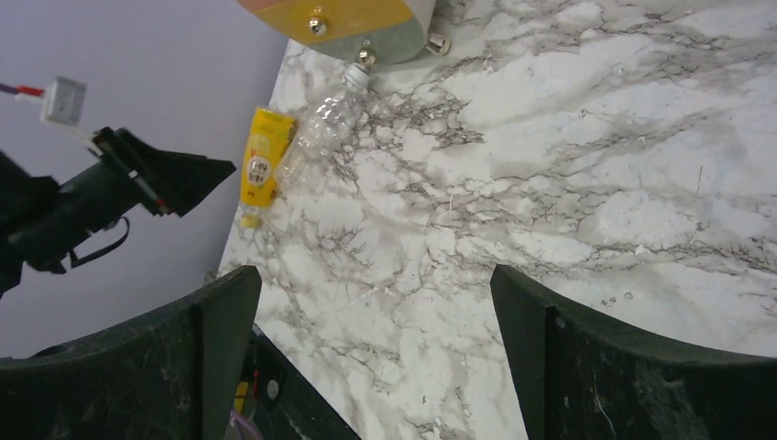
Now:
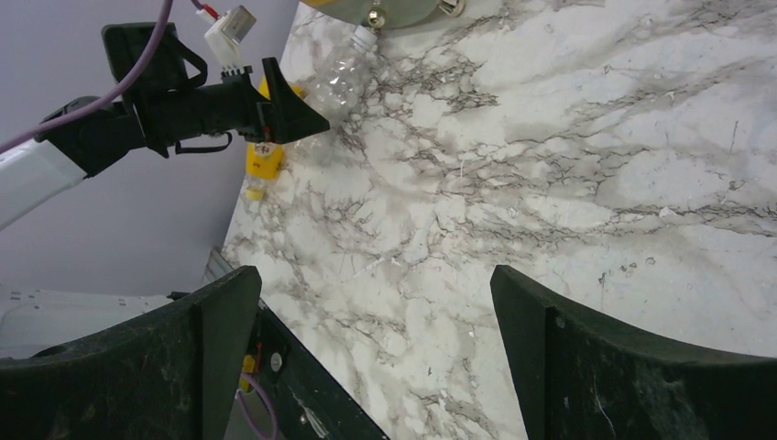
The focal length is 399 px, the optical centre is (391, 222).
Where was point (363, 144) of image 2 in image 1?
[355, 175]
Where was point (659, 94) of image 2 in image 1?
[631, 139]
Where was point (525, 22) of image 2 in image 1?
[507, 64]
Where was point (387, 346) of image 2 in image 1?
[382, 375]
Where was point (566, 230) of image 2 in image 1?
[550, 265]
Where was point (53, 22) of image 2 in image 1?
[51, 59]
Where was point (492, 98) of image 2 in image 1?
[478, 135]
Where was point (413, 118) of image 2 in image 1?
[403, 152]
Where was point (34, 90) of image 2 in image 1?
[31, 125]
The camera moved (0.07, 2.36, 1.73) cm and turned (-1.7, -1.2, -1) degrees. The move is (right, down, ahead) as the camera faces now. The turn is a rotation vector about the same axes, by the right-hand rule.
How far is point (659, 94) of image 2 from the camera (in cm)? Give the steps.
Match in image 1: (631, 139)
Lens distortion: small
Corrected for the turn = (631, 139) rotated by (1.7, 1.2, 1) degrees = (646, 130)
Disparity in y = 130 − 94 = 36 px
Pixels from centre = 130 − 222 = -92 px
Depth = (focal length × move down − pixels from centre × move ahead) / disparity = (399 × 2.36 − (-92) × 1.73) / 36 = (941.64 − (-159.16)) / 36 = 1100.8 / 36 = 30.6 cm
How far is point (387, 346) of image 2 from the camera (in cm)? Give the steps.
Match in image 1: (382, 375)
Lens distortion: small
Corrected for the turn = (382, 375) rotated by (1.7, 1.2, 1) degrees = (388, 361)
Disparity in y = 361 − 346 = 15 px
Pixels from centre = 361 − 222 = 139 px
Depth = (focal length × move down − pixels from centre × move ahead) / disparity = (399 × 2.36 − 139 × 1.73) / 15 = (941.64 − 240.47) / 15 = 701.17 / 15 = 46.7 cm
